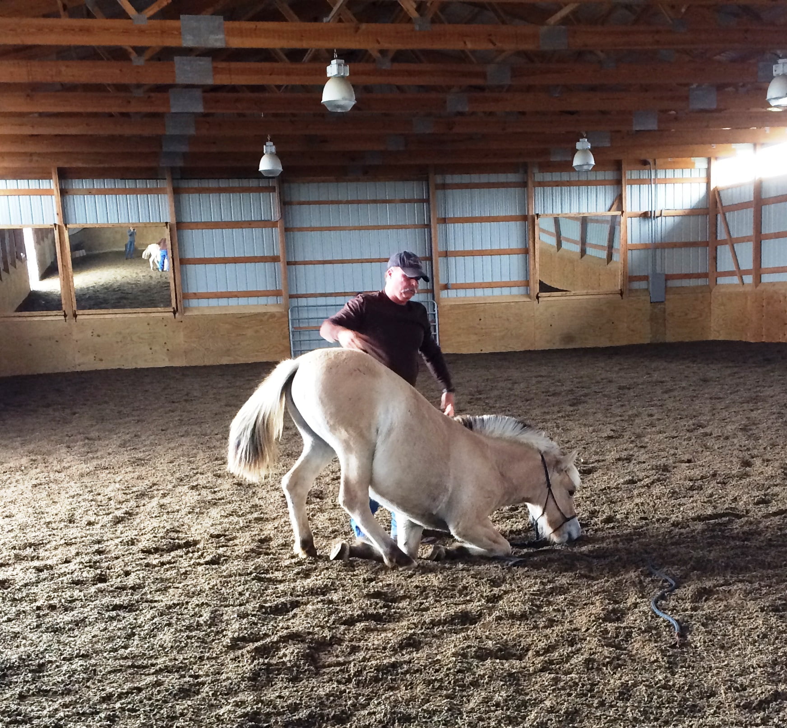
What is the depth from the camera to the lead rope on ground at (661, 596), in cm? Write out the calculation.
Opposite edges: (649, 563), (678, 646)
Real span parallel to the image plane ~ 37.9 cm
Span in pixels = sqrt((678 - 649)**2 + (646 - 563)**2) = 88 px
Focal length ~ 700 px
Depth = focal length * real span / span in pixels = 700 * 37.9 / 88 = 301.5 cm
